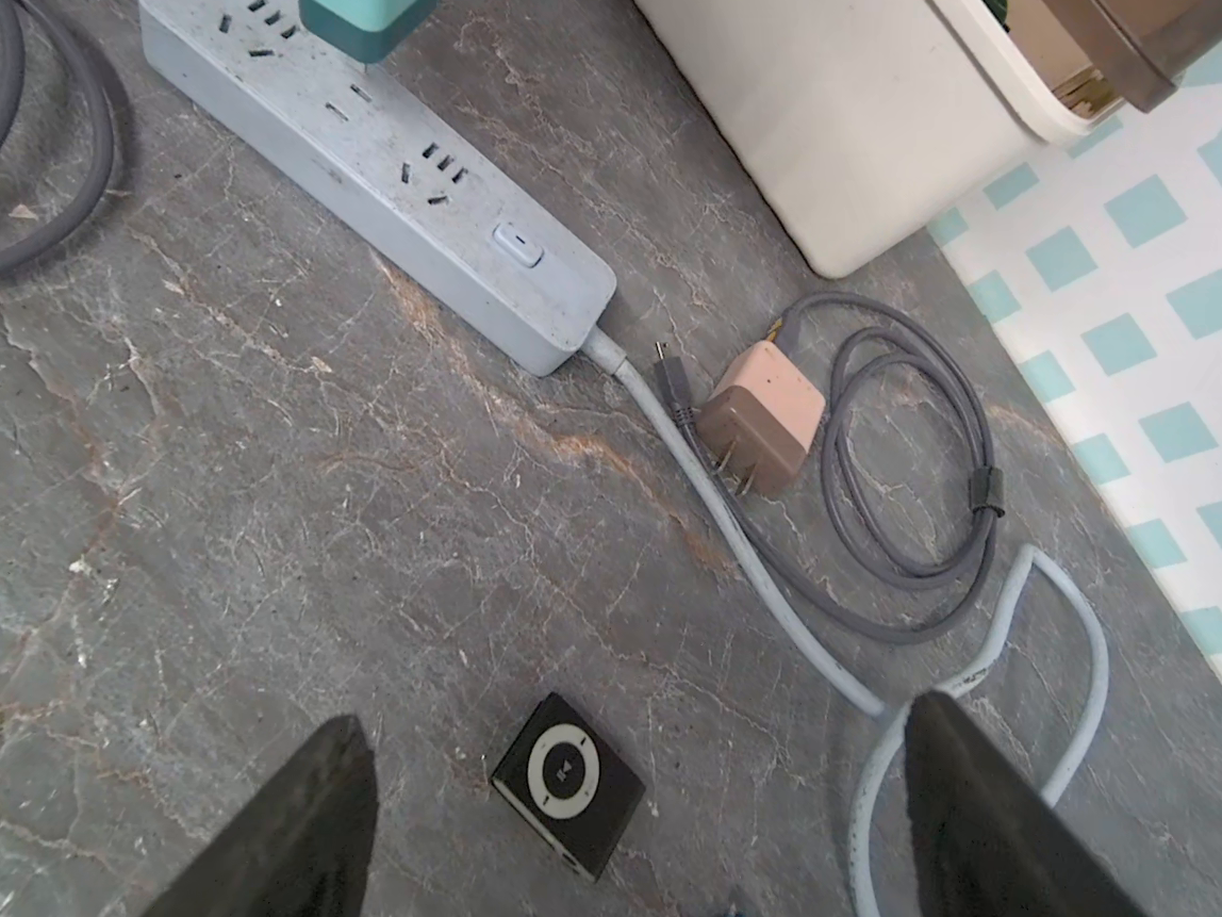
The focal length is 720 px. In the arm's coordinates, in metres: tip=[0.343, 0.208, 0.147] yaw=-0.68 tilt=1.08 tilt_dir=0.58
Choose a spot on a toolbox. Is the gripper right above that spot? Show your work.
Toolbox: pixel (836, 77)
Where the gripper would land: (381, 794)
Offset right in the picture ≈ 0.128 m
Offset up in the picture ≈ 0.259 m
Picture right, in the arm's axes = (cos(yaw), sin(yaw)) = (cos(-0.68), sin(-0.68)) = (0.778, -0.629)
Picture up, in the arm's axes = (-sin(yaw), cos(yaw)) = (0.629, 0.778)
Move = offset right * picture right + offset up * picture up = 0.128 * (0.778, -0.629) + 0.259 * (0.629, 0.778) = (0.262, 0.121) m
New position = tip + move = (0.343, 0.208) + (0.262, 0.121) = (0.605, 0.329) m
Length of the move = sqrt(0.262^2 + 0.121^2) = 0.289 m
Lined up (within 0.02 m)? 0.289 >= 0.02, so no
